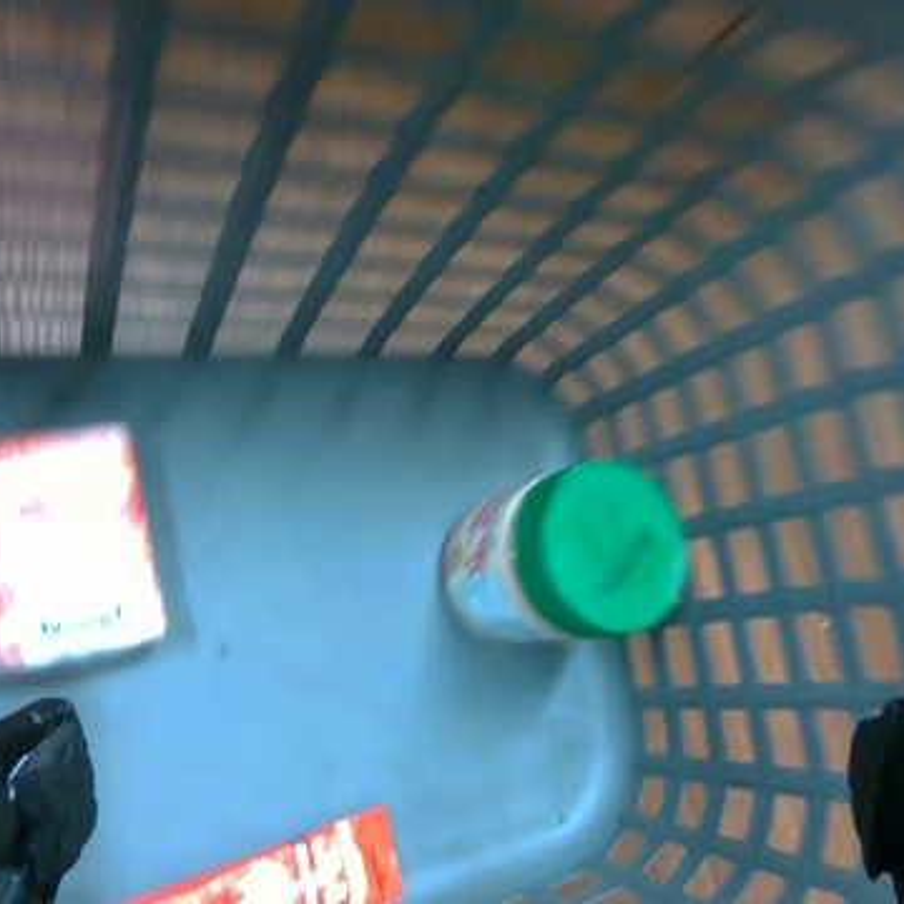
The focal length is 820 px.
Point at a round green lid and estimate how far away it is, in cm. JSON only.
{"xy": [601, 548], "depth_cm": 29.9}
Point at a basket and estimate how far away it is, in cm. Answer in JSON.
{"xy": [724, 242], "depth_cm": 29.5}
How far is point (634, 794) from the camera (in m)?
0.359
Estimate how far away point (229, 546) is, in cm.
32.1
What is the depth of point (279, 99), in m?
0.199
